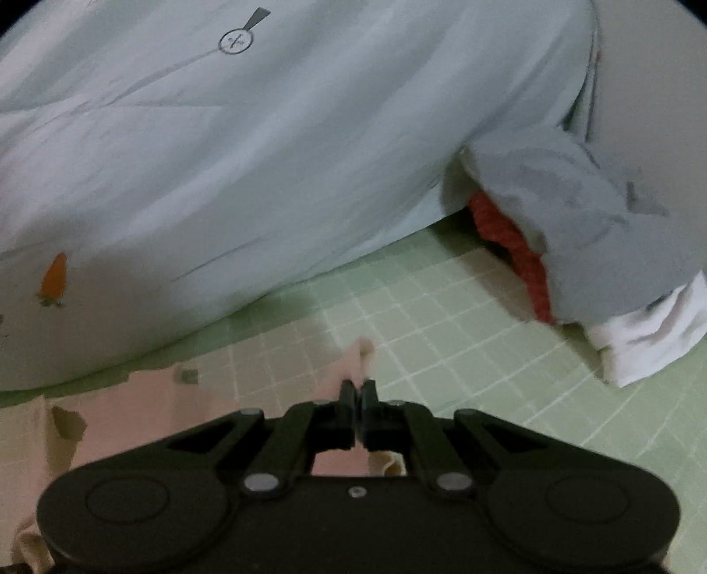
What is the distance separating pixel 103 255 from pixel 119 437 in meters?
0.181

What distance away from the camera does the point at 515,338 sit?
301 mm

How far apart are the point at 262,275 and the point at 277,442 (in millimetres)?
300

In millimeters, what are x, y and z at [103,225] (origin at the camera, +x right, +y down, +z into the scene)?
(-219, -67, 207)

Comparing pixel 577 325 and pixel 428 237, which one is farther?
pixel 428 237

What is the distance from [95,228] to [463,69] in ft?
1.270

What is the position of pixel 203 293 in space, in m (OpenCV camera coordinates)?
(-0.168, -0.012, 0.319)

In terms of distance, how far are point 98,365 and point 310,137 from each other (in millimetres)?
365

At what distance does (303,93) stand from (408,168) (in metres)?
0.149

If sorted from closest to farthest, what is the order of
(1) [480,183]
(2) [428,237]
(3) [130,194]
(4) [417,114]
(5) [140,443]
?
(3) [130,194] → (5) [140,443] → (4) [417,114] → (1) [480,183] → (2) [428,237]

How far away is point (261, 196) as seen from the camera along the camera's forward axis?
0.900 ft

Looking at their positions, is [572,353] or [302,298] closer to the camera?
[572,353]

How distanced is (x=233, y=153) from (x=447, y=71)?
227 mm

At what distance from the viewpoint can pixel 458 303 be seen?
354mm

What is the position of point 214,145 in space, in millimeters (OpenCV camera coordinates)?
(-118, -128, 222)

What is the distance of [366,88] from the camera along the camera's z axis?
0.812ft

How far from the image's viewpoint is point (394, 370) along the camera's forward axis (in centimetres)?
29.3

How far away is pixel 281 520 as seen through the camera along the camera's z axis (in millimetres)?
44

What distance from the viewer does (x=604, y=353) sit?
23.9 centimetres

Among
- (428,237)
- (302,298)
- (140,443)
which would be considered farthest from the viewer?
(428,237)

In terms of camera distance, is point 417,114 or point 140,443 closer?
point 140,443

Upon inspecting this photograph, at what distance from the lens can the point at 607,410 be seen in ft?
0.712

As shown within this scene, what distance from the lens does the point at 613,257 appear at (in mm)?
219
